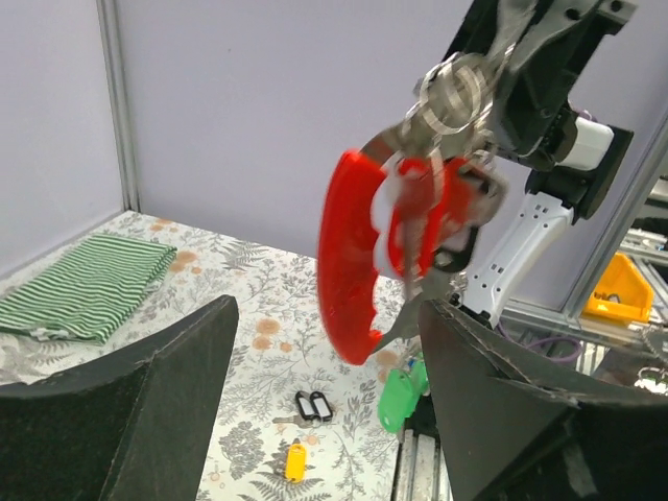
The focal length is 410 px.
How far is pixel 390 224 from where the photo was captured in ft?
0.462

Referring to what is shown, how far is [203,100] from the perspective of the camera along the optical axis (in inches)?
33.02

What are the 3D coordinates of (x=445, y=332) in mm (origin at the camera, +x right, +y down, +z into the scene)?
(32, 23, 121)

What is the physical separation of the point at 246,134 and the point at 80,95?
1.071ft

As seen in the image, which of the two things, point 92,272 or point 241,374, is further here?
point 92,272

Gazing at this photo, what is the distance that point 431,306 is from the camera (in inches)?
5.49

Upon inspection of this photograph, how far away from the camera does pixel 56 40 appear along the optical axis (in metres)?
0.713

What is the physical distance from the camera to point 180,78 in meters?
0.828

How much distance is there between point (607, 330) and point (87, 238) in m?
1.063

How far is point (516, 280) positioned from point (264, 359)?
378mm

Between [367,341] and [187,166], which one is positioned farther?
[187,166]

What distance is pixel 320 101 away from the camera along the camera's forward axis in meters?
0.780

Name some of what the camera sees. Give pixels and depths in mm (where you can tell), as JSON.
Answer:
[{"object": "yellow key", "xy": [297, 459], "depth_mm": 479}, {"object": "green key", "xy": [397, 397]}, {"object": "red clip", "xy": [350, 252], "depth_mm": 144}]

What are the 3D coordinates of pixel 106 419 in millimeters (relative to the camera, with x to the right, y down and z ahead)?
(-37, 26, 65)

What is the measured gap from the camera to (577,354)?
0.721 metres

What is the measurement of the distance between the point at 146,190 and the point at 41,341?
1.615 feet

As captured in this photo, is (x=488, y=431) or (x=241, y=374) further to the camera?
(x=241, y=374)

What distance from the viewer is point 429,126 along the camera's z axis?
126 mm
